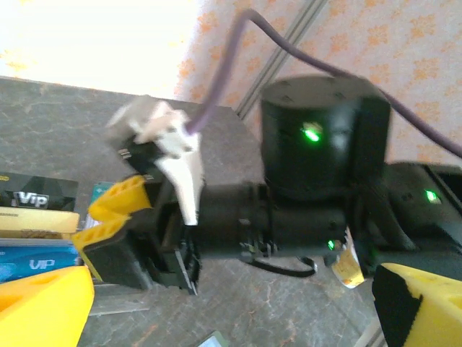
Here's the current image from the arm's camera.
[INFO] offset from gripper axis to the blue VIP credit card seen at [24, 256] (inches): 8.2 left, then 5.0 down
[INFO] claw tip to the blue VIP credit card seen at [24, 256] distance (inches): 11.2
